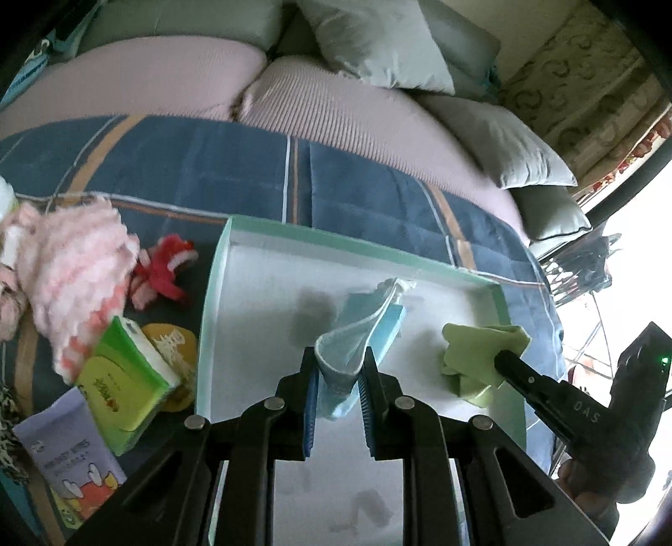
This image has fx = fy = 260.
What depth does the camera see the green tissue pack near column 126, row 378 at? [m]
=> Relative to the camera, the green tissue pack near column 126, row 378 sits at a depth of 0.085 meters.
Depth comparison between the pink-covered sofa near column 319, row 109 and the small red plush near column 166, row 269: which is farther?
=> As for the pink-covered sofa near column 319, row 109 and the small red plush near column 166, row 269, the farther away is the pink-covered sofa.
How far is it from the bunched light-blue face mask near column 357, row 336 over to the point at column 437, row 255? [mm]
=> In the real scene, the bunched light-blue face mask near column 357, row 336 and the point at column 437, row 255 are separated by 201 millimeters, point to point.
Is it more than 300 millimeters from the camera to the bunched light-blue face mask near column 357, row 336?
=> no
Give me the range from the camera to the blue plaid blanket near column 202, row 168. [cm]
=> In this image, the depth of the blue plaid blanket near column 202, row 168 is roughly 18.8 centimeters.
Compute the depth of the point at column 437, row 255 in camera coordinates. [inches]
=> The z-distance from the camera to the point at column 437, row 255 is 10.7 inches.
